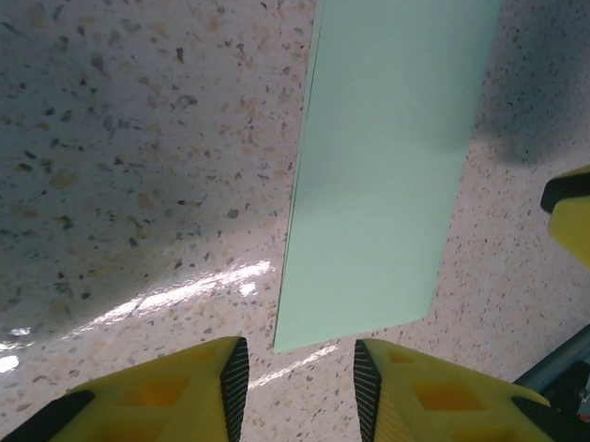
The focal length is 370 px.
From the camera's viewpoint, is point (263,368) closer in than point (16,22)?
no

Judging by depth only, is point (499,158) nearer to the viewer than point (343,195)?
no

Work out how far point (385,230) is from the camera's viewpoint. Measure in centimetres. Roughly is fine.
Looks like 16 cm.

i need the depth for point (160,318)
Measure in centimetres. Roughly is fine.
It's 11 cm away.

